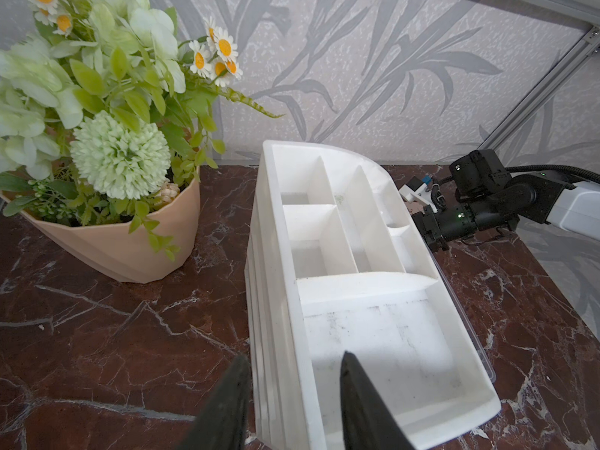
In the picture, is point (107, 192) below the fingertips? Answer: No
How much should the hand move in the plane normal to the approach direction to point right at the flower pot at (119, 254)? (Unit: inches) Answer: Left: 8.0 inches; down: 2.9 inches
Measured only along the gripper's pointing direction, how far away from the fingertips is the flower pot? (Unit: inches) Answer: About 7.2 inches
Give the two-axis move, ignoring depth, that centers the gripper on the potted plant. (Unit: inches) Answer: Left: 5.4 inches; up: 2.4 inches
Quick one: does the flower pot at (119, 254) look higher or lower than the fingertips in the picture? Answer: Higher
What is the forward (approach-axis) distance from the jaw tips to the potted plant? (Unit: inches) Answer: About 4.8 inches
